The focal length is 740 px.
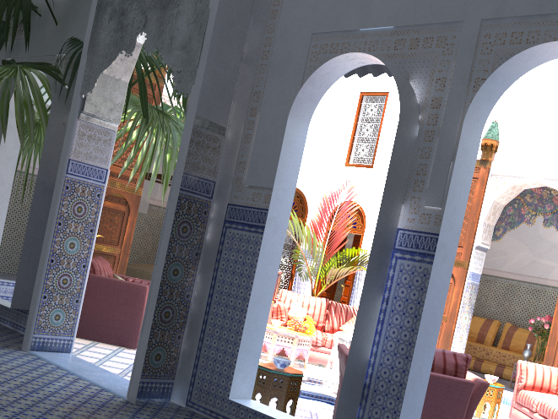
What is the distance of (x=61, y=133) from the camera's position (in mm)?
5252

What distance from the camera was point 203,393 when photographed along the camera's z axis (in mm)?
3794

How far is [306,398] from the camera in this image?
5.49 m

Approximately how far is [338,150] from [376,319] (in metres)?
6.78

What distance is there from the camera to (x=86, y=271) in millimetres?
4777

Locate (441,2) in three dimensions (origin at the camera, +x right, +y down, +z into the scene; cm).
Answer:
(69, -88, 323)

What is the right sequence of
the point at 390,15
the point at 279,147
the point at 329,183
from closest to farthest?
1. the point at 390,15
2. the point at 279,147
3. the point at 329,183

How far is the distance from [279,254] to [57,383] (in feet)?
4.50

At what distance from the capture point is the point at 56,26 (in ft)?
18.5

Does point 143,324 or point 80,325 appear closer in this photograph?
point 143,324

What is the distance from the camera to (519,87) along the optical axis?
8104 millimetres

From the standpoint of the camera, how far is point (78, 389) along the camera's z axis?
379 cm

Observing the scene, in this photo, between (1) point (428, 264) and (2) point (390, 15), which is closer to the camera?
(1) point (428, 264)

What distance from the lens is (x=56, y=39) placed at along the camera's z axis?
5620 mm

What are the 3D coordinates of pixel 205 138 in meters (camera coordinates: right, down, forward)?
(-0.38, -0.37, 3.98)

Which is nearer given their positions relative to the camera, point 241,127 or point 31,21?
point 241,127

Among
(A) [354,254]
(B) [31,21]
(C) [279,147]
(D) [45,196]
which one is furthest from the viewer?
(A) [354,254]

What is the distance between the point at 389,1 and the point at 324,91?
50 centimetres

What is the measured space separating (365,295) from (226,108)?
149 centimetres

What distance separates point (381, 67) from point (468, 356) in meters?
1.71

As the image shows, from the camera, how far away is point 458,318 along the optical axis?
26.2 ft

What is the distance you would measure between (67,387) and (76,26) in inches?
109

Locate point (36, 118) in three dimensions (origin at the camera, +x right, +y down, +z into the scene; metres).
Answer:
(-2.05, -0.76, 6.52)
